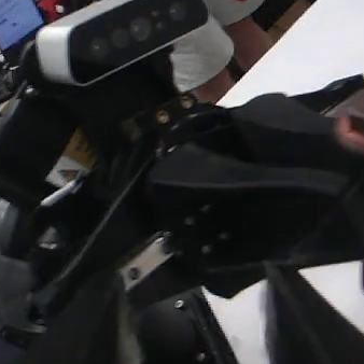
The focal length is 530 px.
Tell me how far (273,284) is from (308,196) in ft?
0.125

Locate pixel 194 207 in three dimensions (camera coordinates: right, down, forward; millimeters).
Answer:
(4, 9, 180)

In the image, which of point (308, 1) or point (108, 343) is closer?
point (108, 343)

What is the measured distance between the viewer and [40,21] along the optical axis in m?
1.787

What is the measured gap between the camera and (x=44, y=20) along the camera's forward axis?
70.17 inches

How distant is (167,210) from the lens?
18.4cm

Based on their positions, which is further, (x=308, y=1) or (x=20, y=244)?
(x=308, y=1)

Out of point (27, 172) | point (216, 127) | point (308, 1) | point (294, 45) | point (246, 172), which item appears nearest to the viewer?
point (246, 172)

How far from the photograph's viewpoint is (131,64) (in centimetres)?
22.3

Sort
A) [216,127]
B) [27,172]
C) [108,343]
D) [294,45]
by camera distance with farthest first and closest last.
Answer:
[294,45]
[27,172]
[216,127]
[108,343]

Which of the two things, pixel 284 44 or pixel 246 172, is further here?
pixel 284 44

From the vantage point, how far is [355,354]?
0.082m

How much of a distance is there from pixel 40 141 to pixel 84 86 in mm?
44

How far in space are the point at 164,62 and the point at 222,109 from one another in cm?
4.0

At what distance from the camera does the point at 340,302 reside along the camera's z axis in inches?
16.83

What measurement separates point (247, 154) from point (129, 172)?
2.07 inches

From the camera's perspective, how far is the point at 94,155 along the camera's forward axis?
0.250 meters

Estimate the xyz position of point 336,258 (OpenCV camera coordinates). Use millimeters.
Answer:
(42, 21, 145)

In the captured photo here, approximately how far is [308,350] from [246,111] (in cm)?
12.5

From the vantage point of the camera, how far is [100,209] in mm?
253

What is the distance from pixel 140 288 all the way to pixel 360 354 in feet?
0.413

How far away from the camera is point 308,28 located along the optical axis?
2.303 ft

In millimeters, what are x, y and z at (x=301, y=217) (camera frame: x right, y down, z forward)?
(33, 10, 148)
